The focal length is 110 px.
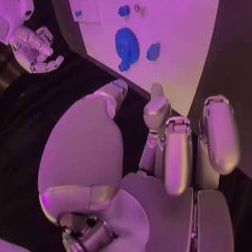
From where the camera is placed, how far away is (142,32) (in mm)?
163

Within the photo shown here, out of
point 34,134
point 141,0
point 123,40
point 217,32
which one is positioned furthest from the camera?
point 34,134

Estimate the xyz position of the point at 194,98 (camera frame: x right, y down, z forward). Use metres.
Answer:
(0.115, -0.035, 0.164)

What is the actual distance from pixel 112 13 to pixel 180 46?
14.6 cm

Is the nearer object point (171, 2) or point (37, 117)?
point (171, 2)

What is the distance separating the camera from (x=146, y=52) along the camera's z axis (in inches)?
7.22

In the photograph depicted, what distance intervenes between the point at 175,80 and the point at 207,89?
57 mm

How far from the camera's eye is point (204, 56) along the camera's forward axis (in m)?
0.114

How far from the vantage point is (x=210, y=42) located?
9.6 centimetres

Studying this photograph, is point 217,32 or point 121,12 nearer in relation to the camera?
point 217,32

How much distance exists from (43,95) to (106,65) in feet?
2.487

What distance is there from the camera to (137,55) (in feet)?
0.648

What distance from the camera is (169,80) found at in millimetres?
182

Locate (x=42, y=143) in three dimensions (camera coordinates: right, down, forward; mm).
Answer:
(-517, 97, 595)

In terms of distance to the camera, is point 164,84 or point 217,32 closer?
point 217,32

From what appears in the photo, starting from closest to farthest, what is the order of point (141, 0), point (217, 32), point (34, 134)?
1. point (217, 32)
2. point (141, 0)
3. point (34, 134)

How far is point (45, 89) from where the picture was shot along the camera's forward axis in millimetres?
791

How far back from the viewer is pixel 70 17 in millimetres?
313

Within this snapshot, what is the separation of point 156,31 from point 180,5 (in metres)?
0.053

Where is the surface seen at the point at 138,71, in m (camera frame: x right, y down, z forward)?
(0.025, -0.094, 0.229)

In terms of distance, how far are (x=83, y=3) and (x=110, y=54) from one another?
0.130 meters

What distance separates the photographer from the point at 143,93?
0.847 feet

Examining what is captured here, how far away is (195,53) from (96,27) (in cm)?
24.2
